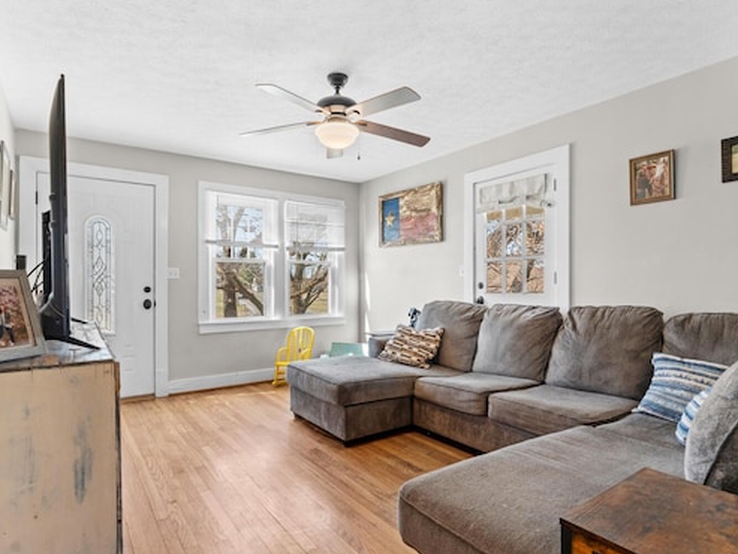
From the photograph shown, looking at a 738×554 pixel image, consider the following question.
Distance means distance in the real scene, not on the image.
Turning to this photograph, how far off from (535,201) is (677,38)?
1.43 m

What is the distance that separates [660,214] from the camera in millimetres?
2875

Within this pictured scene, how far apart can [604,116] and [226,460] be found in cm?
346

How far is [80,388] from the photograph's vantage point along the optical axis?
1.10 metres

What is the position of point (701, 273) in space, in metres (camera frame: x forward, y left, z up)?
(2.69, -2.03, 0.02)

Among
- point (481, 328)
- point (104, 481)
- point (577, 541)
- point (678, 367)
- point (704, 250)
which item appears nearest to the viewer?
point (577, 541)

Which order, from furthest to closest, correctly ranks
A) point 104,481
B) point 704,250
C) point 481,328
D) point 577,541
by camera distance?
point 481,328 > point 704,250 > point 104,481 > point 577,541

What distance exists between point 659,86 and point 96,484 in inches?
141

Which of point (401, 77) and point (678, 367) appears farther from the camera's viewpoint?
point (401, 77)

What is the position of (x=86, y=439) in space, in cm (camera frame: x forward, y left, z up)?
(110, 71, -41)

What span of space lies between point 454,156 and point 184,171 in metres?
2.67

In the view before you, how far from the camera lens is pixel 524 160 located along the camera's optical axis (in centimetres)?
367

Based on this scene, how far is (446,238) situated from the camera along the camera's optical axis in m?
4.39

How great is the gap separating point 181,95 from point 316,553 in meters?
2.85

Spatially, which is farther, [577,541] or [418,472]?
[418,472]

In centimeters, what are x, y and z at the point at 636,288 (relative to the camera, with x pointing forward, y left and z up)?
(299, -182, -8)

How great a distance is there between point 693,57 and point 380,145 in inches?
90.6

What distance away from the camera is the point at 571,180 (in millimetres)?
3356

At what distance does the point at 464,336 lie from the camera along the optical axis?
3.61 metres

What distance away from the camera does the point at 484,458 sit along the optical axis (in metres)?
1.63

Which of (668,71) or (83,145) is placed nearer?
(668,71)

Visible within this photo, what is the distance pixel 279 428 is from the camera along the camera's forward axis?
10.8 feet

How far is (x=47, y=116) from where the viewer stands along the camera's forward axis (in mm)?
3363
